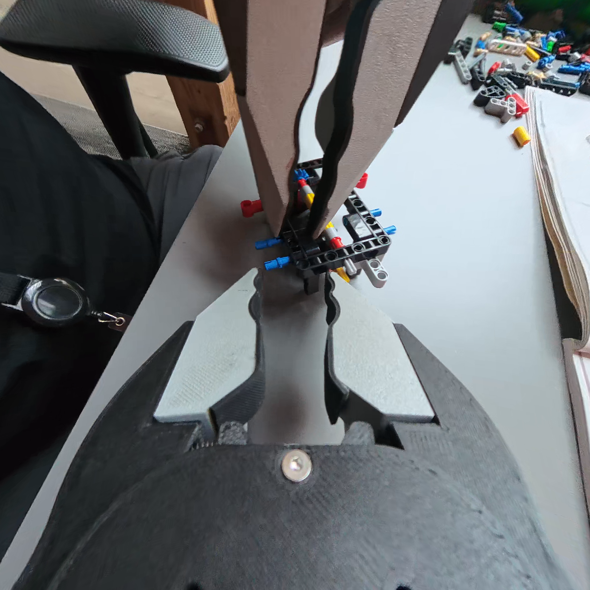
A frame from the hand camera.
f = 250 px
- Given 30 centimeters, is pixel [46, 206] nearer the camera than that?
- yes
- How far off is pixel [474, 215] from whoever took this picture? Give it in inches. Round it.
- approx. 8 inches
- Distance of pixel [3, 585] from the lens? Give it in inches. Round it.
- approx. 4 inches
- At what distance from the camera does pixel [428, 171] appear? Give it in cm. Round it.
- approx. 21 centimeters
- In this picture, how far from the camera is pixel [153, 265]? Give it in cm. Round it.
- approx. 26 centimeters
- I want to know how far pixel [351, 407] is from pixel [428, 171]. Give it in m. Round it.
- approx. 0.22 meters
